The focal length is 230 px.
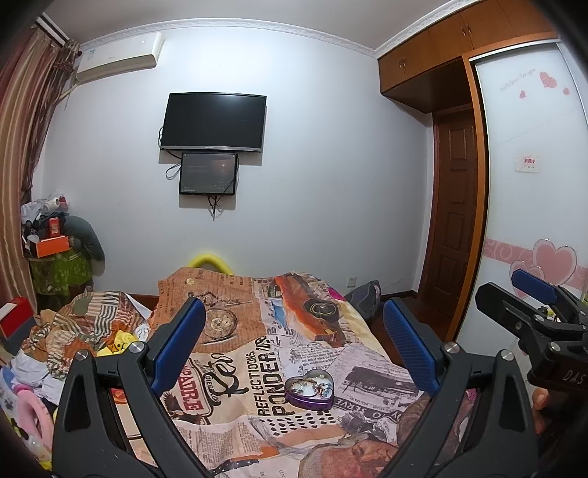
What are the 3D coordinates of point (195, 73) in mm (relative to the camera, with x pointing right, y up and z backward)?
(-751, 1239, -1258)

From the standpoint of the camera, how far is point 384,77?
5.212 ft

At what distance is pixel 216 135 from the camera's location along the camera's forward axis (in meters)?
1.347

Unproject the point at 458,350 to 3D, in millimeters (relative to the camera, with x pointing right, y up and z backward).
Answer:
(66, -46, -64)

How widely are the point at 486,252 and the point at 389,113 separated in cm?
152.0

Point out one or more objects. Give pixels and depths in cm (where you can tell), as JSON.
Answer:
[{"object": "sliding door", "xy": [533, 183]}, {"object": "TV", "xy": [215, 122], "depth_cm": 132.7}, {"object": "purple heart-shaped tin", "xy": [310, 389], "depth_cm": 37.0}, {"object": "wooden door", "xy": [455, 213], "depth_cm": 168.0}, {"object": "printed bedspread", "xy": [257, 342]}]

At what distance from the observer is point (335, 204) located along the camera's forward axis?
1772mm

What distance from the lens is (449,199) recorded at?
5.721 feet

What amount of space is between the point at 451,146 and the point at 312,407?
2297 mm

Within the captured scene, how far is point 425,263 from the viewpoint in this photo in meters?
2.055

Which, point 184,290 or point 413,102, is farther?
point 413,102

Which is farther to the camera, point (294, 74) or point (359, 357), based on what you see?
point (294, 74)

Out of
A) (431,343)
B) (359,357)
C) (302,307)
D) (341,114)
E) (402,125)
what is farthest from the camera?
(402,125)

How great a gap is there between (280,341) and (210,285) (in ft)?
1.211

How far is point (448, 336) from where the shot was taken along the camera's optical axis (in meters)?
1.068

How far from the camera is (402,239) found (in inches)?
80.88

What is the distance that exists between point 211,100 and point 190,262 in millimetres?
1169

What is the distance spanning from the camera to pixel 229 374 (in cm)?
44.1
